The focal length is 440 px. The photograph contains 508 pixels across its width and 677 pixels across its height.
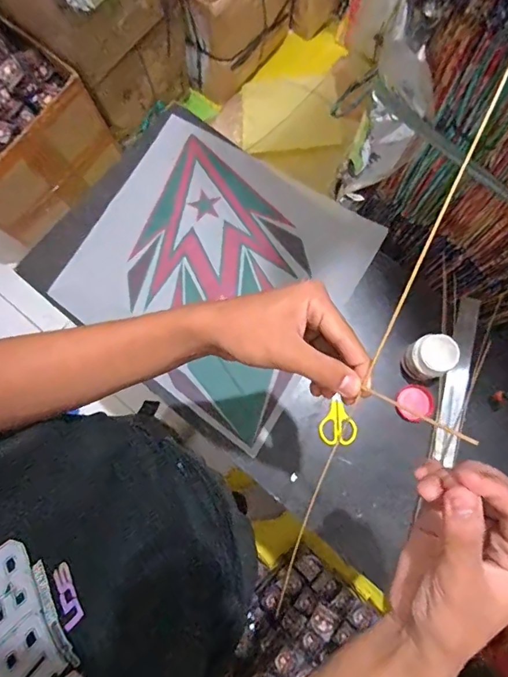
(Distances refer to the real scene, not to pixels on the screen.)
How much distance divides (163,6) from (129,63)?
18.7 centimetres

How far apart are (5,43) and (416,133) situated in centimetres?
111.9

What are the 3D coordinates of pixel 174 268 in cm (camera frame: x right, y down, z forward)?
(-12.7, -11.2, 70.3)

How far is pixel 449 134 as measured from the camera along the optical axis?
0.578 metres

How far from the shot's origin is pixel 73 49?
1183 millimetres

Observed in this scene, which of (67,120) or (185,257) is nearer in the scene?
(185,257)

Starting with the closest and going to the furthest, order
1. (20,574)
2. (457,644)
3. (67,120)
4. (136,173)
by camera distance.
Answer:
(20,574) → (457,644) → (136,173) → (67,120)

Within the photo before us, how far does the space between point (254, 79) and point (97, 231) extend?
1270 mm

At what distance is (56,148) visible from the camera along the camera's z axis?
1185 millimetres

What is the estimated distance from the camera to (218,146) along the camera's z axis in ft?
2.495

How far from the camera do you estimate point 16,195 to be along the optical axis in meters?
1.189

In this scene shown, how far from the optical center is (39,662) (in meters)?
0.206

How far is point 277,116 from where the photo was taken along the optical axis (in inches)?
60.18

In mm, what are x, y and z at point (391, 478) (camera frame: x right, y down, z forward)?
(198, 201, 635)

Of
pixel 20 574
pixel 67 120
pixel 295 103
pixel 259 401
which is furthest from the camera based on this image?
pixel 295 103

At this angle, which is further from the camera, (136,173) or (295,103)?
(295,103)

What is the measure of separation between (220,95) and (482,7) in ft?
4.724

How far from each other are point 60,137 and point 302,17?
97.9cm

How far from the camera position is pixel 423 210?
71.1cm

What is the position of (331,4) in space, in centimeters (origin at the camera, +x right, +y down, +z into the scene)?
(26.9, -116.5, 153.8)

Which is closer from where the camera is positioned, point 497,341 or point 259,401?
point 259,401

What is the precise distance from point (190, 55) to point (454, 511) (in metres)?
1.616

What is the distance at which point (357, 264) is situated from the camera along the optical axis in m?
0.701
